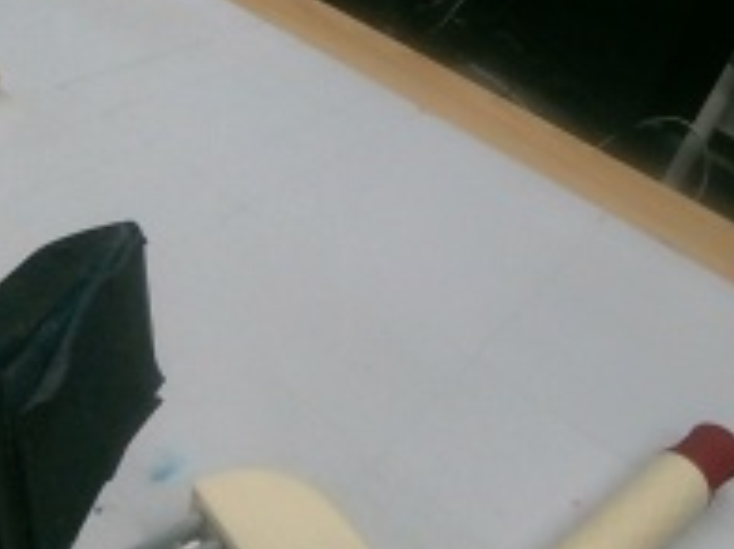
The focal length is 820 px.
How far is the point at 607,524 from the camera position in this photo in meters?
0.256

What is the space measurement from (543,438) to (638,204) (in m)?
0.227

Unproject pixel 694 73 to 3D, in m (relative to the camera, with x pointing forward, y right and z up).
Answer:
(1.661, 0.680, 0.419)

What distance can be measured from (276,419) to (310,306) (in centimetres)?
5.9

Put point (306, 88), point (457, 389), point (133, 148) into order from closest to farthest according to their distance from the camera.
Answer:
point (457, 389) < point (133, 148) < point (306, 88)

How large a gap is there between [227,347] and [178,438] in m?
0.043

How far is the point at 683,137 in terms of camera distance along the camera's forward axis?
170.2cm

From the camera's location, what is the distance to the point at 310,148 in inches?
16.09

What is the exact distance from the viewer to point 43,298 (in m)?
0.078

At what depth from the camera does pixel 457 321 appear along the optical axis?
0.336 m

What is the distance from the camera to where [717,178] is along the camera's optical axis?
1.733 meters

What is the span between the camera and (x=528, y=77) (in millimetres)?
2044

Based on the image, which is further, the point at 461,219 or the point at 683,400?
the point at 461,219

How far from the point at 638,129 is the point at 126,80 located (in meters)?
1.571

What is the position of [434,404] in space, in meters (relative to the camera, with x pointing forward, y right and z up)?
(0.299, 0.025, -0.047)

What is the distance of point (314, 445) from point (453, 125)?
0.914ft

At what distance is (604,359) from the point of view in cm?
34.0

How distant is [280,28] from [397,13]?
140.6 cm

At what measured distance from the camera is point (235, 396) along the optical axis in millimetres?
281

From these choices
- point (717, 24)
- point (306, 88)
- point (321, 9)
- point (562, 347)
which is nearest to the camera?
point (562, 347)

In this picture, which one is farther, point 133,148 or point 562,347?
point 133,148

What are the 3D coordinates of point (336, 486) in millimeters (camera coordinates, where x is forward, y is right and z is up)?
(263, -9, -67)
